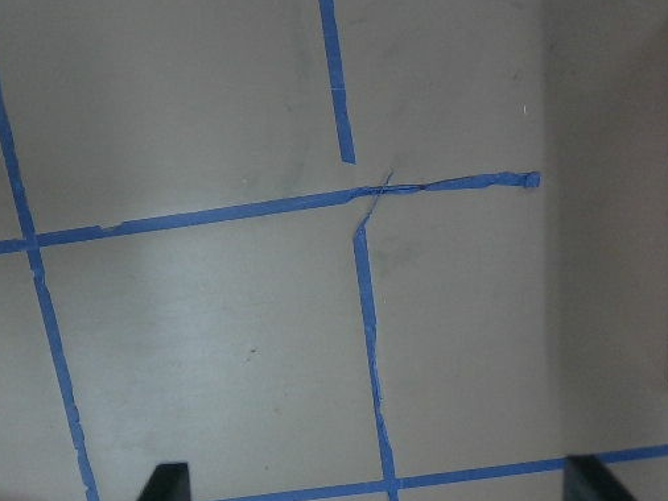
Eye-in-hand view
The point at (x=308, y=260) is how far from the point at (x=7, y=464) (cm)? Digits only.

29.8

Give me the direct distance from the point at (x=553, y=201) to the point at (x=24, y=20). Report lengths in cm. Digits only.

39.5

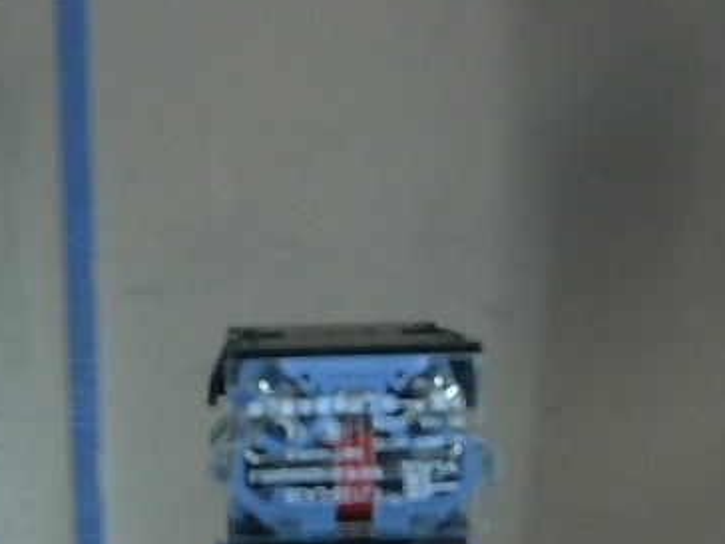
The point at (x=540, y=391) is how far from the point at (x=636, y=301) (cm)? Digits only.

4.1

Give me the direct distance from the point at (x=76, y=477) to the point at (x=540, y=433). Report lengths in cm. Digits only.

15.0

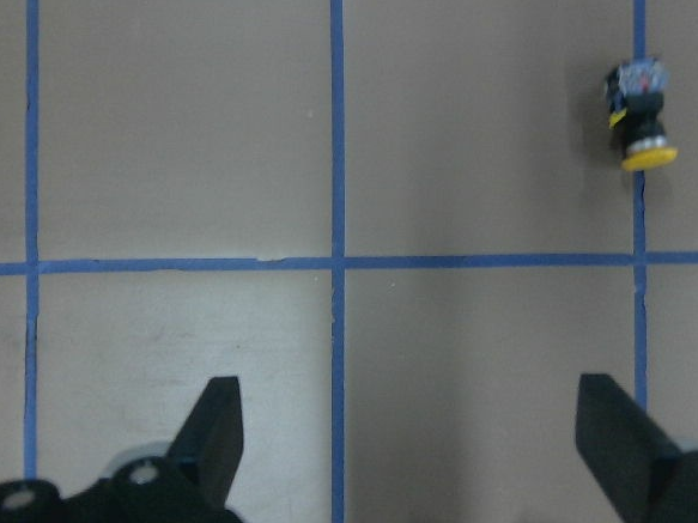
The point at (x=558, y=219) is how far from the point at (x=173, y=372) (cm)? Digits only.

32.4

Give me the direct distance from the point at (x=71, y=439) to the point at (x=32, y=89). Report lengths in cm. Digits only.

27.4

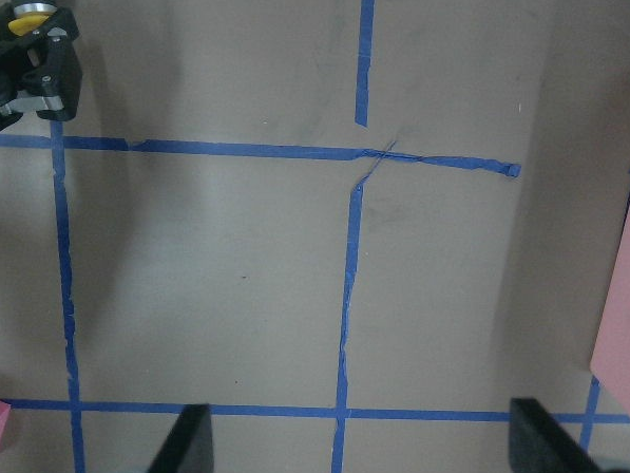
The point at (x=453, y=64) is how far from the point at (x=293, y=161) (cm)? Digits only.

14.7

Give me the direct distance from the point at (x=224, y=202) to the point at (x=84, y=208). Report lengths in cm. Digits only.

11.5

